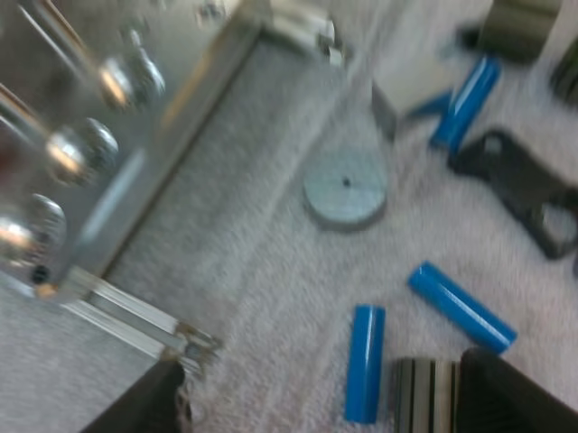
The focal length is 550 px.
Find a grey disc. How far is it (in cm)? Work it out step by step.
Position in the image: (346, 184)
Edges: (304, 189), (386, 189)
Apparent size = 386 - 304 = 82 px
Actual size ≈ 4.8 cm
Distance from the camera = focal length * actual size / apparent size = 550 * 4.8 / 82 = 32.2 cm
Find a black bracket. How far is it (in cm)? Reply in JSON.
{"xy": [497, 160], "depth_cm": 33.8}
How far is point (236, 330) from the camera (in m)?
0.333
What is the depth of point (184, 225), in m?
0.357
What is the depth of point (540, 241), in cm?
32.2
